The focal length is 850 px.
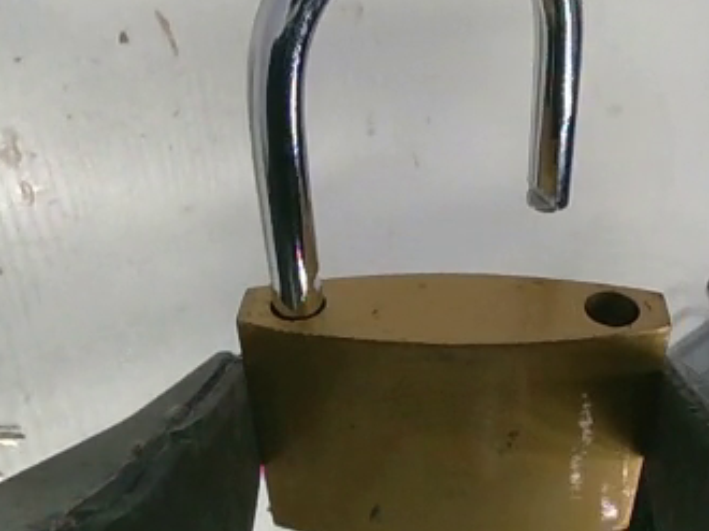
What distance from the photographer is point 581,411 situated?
0.13 meters

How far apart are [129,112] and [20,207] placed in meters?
0.05

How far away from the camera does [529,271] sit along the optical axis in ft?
1.46

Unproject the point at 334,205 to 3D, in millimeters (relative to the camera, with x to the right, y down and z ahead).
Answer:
(-8, -25, 352)

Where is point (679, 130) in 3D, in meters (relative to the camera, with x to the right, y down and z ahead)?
(0.220, -0.092, 0.548)

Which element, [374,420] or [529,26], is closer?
[374,420]

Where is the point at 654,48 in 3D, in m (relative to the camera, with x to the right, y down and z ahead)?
(0.190, -0.138, 0.518)

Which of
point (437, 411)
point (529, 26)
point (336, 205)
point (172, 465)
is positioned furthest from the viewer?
point (529, 26)

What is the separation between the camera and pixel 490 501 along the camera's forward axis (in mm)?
132

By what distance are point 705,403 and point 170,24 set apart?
0.24 metres

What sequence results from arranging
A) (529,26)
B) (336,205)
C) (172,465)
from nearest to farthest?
1. (172,465)
2. (336,205)
3. (529,26)

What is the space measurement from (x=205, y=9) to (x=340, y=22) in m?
0.06

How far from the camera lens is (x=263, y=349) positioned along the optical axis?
13.2 centimetres

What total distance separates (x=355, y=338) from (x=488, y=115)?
1.012ft

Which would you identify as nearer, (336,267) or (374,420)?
(374,420)

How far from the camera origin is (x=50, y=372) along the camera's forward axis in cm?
27.9

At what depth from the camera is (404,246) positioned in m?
0.38

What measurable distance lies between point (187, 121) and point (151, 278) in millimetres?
57

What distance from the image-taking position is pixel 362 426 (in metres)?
0.13

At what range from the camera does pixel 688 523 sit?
109mm

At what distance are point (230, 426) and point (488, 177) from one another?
31.6 centimetres

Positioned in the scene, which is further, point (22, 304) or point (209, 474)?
point (22, 304)

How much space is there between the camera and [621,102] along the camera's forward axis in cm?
49.6
